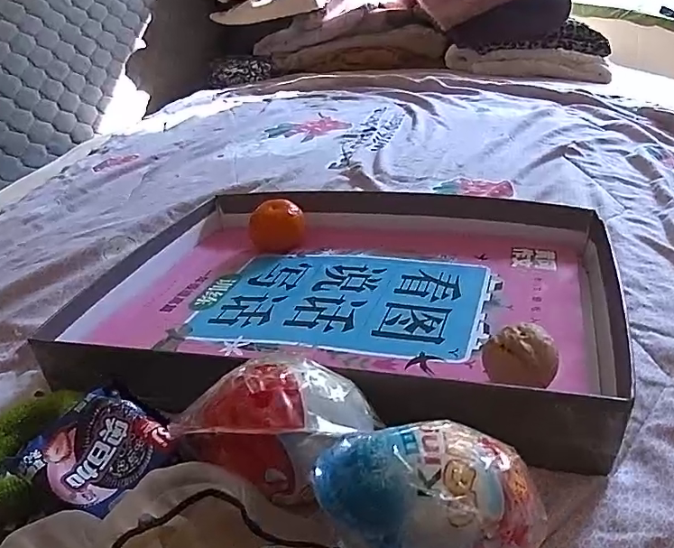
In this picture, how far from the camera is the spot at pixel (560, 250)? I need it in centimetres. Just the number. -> 36.7
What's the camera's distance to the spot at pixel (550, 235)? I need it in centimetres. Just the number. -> 37.9
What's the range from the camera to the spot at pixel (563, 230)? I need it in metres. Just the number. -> 0.377
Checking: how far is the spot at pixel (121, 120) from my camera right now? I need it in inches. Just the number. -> 44.6
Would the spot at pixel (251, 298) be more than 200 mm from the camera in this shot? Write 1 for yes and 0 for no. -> 1
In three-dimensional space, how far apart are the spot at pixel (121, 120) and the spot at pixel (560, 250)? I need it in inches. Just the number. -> 41.0
